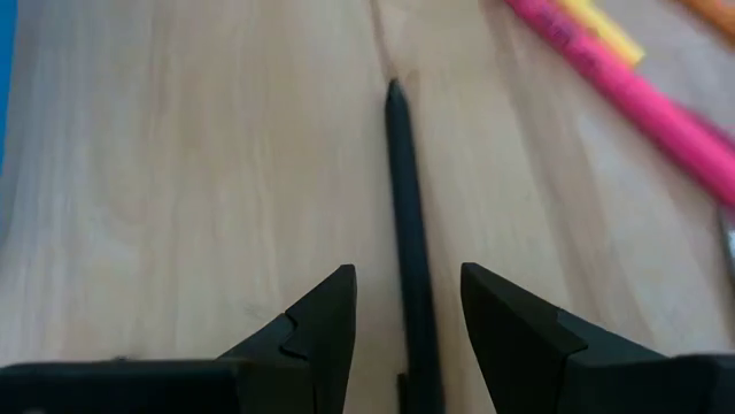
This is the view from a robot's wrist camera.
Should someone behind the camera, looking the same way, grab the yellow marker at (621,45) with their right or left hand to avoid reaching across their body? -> right
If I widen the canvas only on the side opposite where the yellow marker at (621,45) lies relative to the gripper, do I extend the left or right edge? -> left
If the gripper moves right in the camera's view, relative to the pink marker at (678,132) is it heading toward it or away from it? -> toward it
